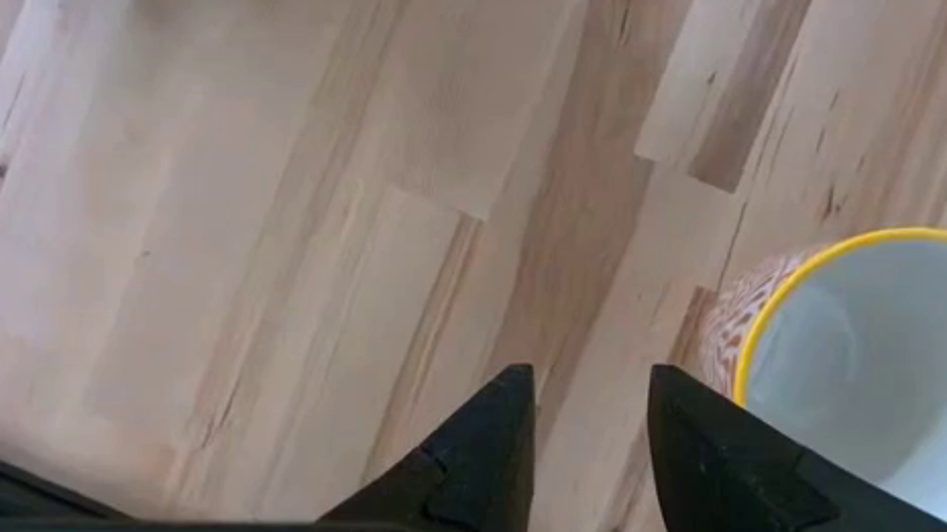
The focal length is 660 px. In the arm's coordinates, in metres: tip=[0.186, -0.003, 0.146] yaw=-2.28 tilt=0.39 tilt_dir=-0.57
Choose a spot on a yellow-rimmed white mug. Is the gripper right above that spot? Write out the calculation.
Yellow-rimmed white mug: at (909, 359)
Spot straight below the gripper: (588, 344)
Offset right in the image ≈ 0.128 m
Offset up in the image ≈ -0.006 m
Image right, in the arm's axes = (cos(yaw), sin(yaw)) = (cos(-2.28), sin(-2.28)) = (-0.651, -0.759)
Image up, in the arm's axes = (-sin(yaw), cos(yaw)) = (0.759, -0.651)
Move = offset right * image right + offset up * image up = 0.128 * (-0.651, -0.759) + (-0.006) * (0.759, -0.651) = (-0.088, -0.093) m
Target = tip + move = (0.186, -0.003) + (-0.088, -0.093) = (0.098, -0.096) m
Distance to move = sqrt((-0.088)^2 + (-0.093)^2) = 0.128 m
Lined up (within 0.02 m)? 0.128 >= 0.02, so no
